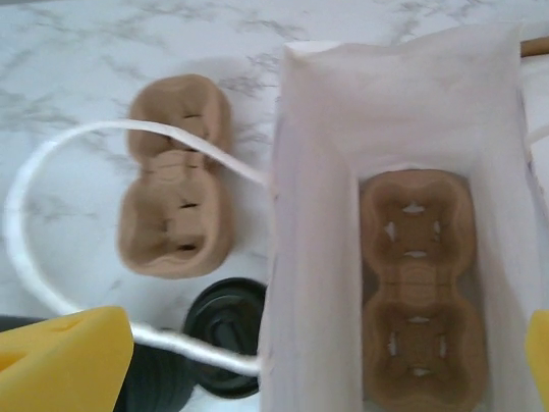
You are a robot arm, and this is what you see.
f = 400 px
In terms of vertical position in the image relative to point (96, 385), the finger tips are further up.
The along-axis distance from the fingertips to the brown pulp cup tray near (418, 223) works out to 28 cm.
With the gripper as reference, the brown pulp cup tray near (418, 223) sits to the right.
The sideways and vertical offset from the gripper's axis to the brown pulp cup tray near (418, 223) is 9 cm right and 15 cm down.
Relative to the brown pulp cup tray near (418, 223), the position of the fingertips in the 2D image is lower.
